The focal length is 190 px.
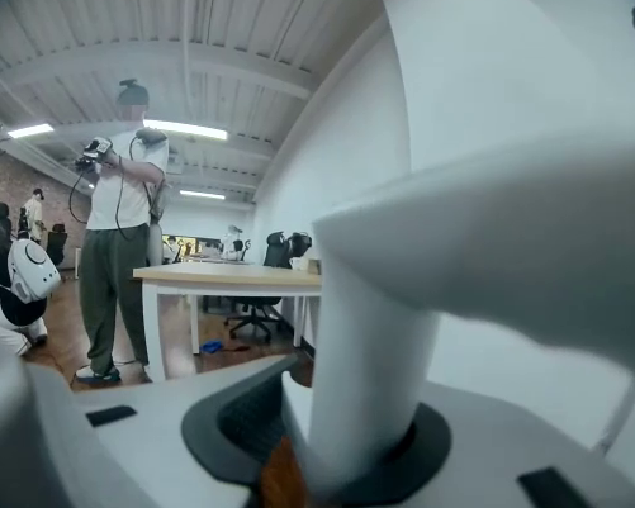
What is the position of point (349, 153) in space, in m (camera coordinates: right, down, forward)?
(0.222, -0.712, 1.262)

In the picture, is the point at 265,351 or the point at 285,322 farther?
the point at 285,322

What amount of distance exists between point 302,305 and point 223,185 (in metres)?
4.308

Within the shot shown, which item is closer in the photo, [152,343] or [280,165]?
[152,343]

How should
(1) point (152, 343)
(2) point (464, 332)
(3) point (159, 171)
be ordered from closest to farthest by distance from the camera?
1. (2) point (464, 332)
2. (1) point (152, 343)
3. (3) point (159, 171)

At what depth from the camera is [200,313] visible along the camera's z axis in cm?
223.8

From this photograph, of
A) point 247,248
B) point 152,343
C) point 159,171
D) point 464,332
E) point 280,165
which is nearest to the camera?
point 464,332

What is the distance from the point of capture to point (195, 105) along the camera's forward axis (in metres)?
2.219

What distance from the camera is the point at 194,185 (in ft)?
14.188

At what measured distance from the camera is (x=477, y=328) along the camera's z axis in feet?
1.034

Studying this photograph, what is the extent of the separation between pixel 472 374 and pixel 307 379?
1.116 m

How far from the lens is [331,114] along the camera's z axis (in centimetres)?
156.7

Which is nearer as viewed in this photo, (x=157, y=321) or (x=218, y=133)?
(x=157, y=321)

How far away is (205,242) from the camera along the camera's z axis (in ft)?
14.564

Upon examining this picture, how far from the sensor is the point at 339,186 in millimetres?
1344

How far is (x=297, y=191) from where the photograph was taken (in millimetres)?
2171

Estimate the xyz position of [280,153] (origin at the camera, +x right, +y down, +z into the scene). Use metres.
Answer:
(-0.632, -1.725, 3.060)

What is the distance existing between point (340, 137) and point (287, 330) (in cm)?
199.8

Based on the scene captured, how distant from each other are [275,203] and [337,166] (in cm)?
188.3

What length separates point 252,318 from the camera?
6.273ft

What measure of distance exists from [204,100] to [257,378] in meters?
3.523

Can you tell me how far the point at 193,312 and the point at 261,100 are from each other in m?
2.847

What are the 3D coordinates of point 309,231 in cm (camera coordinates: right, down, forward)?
(-7.0, -20.9, 173.5)
